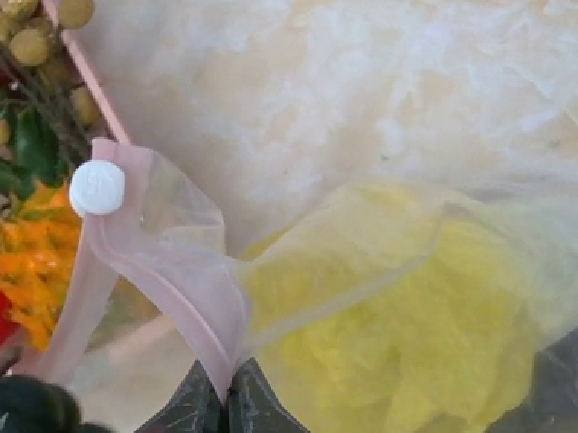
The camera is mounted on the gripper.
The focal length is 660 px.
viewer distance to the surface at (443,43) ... 44.1 cm
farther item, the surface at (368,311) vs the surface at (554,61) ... The surface at (554,61)
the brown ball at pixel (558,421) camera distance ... 34.2 cm
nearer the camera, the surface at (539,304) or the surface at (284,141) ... The surface at (539,304)
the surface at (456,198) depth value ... 39.7 cm
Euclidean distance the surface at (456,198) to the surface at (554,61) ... 11.1 cm
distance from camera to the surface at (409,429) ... 32.8 cm
